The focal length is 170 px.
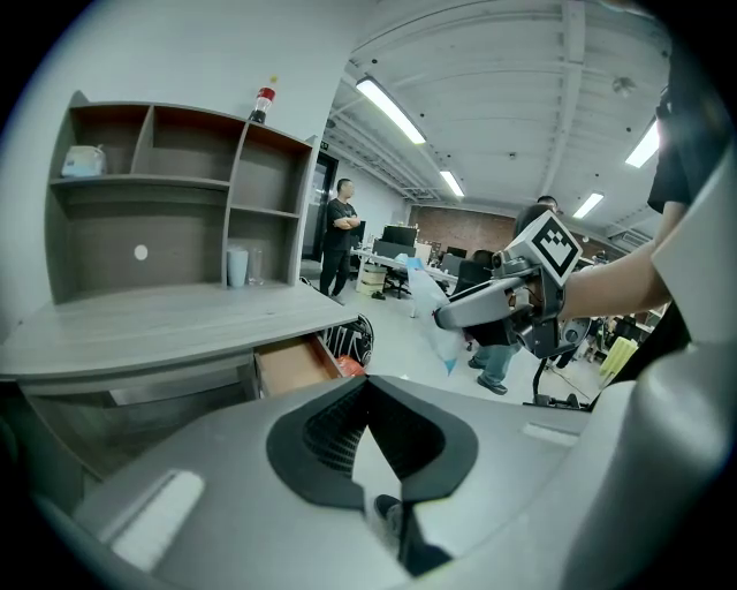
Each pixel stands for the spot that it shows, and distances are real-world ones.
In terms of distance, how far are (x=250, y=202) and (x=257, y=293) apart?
0.356 meters

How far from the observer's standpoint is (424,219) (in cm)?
521.7

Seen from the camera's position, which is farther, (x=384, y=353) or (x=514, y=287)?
(x=384, y=353)

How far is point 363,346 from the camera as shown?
1.173 meters

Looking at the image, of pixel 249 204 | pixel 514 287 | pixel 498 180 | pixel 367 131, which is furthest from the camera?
pixel 498 180

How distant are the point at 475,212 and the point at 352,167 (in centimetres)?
354.2

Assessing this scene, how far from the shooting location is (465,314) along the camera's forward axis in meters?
0.165

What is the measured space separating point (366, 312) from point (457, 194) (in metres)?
3.529

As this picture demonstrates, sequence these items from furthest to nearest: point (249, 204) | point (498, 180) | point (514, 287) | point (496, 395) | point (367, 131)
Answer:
point (498, 180) → point (367, 131) → point (496, 395) → point (249, 204) → point (514, 287)

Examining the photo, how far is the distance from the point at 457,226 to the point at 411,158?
8.012 feet

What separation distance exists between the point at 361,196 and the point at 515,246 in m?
4.649

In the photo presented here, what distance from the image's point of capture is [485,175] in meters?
2.818

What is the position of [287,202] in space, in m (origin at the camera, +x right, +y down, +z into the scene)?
(-0.343, -0.382, 0.644)

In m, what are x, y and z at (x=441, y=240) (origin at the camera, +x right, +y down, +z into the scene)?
(2.222, -1.602, 4.942)

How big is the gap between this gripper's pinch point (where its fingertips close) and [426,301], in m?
0.113

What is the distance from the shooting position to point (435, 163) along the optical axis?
276.9cm

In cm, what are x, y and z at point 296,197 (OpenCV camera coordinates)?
(-28.7, -37.9, 61.1)

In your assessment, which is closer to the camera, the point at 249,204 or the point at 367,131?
the point at 249,204

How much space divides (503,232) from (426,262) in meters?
3.327

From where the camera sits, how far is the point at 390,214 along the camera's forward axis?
4950 millimetres

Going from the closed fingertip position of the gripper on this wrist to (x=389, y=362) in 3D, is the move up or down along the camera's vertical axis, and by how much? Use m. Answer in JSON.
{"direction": "down", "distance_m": 0.564}

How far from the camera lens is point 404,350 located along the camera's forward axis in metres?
1.680

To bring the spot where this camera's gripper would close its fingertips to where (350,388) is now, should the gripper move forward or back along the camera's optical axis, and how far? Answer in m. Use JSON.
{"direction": "back", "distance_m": 0.022}

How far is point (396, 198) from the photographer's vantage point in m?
4.902

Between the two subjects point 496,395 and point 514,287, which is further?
point 496,395

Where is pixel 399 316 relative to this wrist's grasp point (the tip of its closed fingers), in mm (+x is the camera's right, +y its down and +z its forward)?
(444, 300, 2439)

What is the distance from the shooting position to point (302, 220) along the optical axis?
0.618 m
